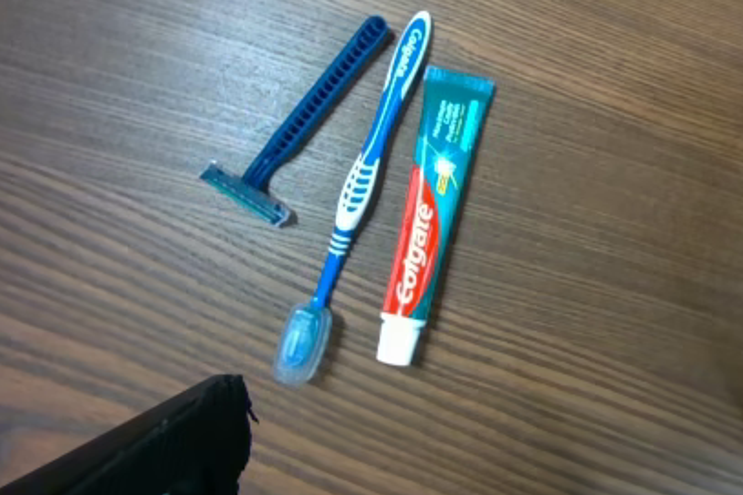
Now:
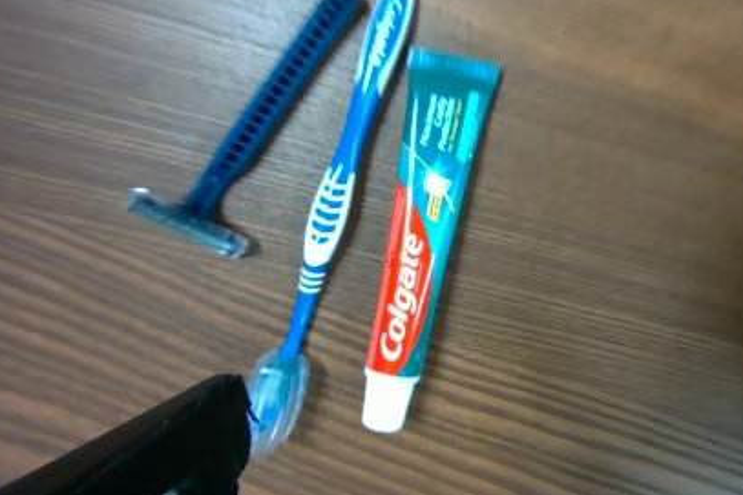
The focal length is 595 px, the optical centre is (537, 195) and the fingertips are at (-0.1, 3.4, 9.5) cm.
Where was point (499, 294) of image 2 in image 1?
[490, 261]
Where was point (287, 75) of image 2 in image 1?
[331, 82]
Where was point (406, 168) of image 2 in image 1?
[420, 154]
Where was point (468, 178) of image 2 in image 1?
[468, 165]
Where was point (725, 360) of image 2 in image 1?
[672, 319]
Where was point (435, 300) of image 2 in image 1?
[439, 263]
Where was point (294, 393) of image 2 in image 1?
[319, 340]
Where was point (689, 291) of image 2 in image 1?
[641, 261]
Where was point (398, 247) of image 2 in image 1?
[413, 214]
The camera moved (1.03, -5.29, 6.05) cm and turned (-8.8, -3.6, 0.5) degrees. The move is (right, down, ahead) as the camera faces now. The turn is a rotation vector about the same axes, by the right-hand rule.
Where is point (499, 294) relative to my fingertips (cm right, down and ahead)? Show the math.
In image 1: (490, 261)
Lens distortion: small
Corrected for the turn = (490, 261) rotated by (8.8, 3.6, -0.5) degrees = (528, 169)
Shift in y = 169 - 294 = -125 px
Pixels from centre = 169 - 195 = -26 px
Depth = (focal length * move down - pixels from centre * move ahead) / shift = (595 * (-5.29) - (-26) * 6.05) / (-125) = (-3147.55 - (-157.3)) / (-125) = -2990.25 / (-125) = 23.9 cm
Right of the camera = (x - centre x) * depth / focal length = (499 - 537) * 23.9 / 595 = -1.5 cm
Down from the camera = (y - centre y) * depth / focal length = (294 - 195) * 23.9 / 595 = 4.0 cm
From the fingertips = (right, down, depth) - fingertips = (-1.5, 4.0, 23.9) - (-0.1, 3.4, 9.5) = (-1.4, 0.6, 14.4) cm
Between the fingers? no
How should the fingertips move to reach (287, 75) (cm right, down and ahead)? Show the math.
In image 1: (331, 82)
Lens distortion: small
Corrected for the turn = (331, 82) rotated by (8.8, 3.6, -0.5) degrees = (363, -11)
Shift in y = -11 - 75 = -86 px
Pixels from centre = -11 - 195 = -206 px
Depth = (focal length * move down - pixels from centre * move ahead) / shift = (595 * (-5.29) - (-206) * 6.05) / (-86) = (-3147.55 - (-1246.3)) / (-86) = -1901.25 / (-86) = 22.1 cm
Right of the camera = (x - centre x) * depth / focal length = (287 - 537) * 22.1 / 595 = -9.3 cm
Down from the camera = (y - centre y) * depth / focal length = (75 - 195) * 22.1 / 595 = -4.5 cm
From the fingertips = (right, down, depth) - fingertips = (-9.3, -4.5, 22.1) - (-0.1, 3.4, 9.5) = (-9.2, -7.9, 12.6) cm
Between the fingers? no
